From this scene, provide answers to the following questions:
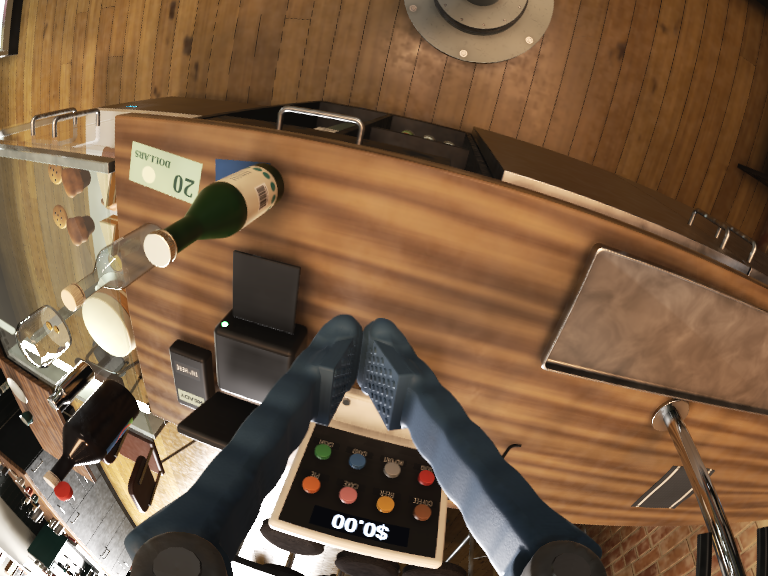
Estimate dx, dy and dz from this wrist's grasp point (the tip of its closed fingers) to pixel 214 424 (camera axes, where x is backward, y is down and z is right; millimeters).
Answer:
(-320, 162, -223)

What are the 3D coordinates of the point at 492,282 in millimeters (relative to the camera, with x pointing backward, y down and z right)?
(-516, -7, 144)

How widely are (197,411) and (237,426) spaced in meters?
0.065

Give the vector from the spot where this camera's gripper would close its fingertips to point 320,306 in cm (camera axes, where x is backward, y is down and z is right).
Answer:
(-40.3, 0.0, -8.2)

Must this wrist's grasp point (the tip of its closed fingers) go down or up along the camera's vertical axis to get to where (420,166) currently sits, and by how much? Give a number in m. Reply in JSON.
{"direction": "up", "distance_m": 0.172}

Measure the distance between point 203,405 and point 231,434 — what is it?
0.081m

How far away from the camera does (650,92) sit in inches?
46.14

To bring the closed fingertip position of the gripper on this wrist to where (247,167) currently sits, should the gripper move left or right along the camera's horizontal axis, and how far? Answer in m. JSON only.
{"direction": "left", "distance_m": 0.159}

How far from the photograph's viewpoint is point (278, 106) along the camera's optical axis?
1.027 metres

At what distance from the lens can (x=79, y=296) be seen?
405mm

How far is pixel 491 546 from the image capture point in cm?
8.6

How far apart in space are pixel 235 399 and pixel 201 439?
0.119 metres

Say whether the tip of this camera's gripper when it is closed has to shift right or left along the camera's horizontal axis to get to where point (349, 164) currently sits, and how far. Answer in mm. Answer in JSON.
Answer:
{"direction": "left", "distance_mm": 31}

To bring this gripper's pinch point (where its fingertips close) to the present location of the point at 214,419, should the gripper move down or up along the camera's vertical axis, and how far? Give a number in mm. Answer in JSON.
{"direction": "down", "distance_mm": 158}

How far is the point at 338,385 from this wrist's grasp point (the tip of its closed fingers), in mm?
36

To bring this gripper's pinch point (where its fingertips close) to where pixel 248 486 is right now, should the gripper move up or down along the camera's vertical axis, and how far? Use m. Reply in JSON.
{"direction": "down", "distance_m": 0.020}

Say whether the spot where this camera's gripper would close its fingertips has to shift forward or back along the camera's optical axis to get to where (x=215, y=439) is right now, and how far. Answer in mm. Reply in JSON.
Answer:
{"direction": "forward", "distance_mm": 289}

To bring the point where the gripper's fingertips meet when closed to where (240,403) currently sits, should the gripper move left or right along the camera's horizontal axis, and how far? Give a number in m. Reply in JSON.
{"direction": "left", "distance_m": 0.211}

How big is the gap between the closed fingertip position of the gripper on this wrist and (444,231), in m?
0.346

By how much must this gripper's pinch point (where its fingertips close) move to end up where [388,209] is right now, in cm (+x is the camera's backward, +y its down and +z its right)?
(-31.8, -12.5, 1.7)
